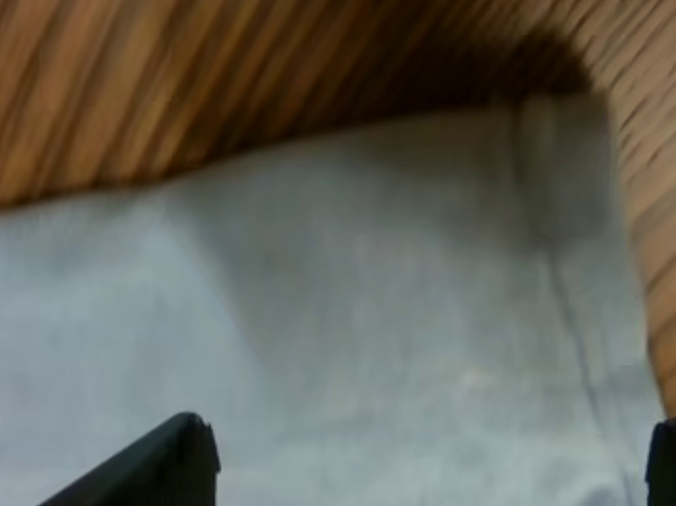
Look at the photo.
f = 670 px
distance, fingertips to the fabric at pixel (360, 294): 4.7 cm.
